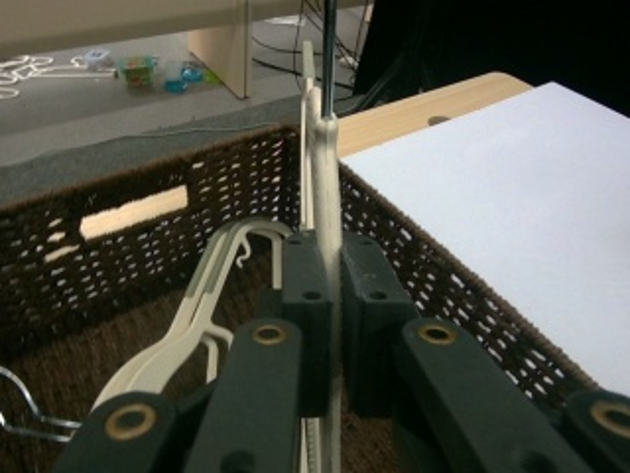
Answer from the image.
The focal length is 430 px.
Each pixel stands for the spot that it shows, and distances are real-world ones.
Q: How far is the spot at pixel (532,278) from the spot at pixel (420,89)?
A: around 53.7 inches
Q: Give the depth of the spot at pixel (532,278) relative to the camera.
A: around 16.5 inches
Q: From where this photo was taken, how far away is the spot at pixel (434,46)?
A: around 60.0 inches
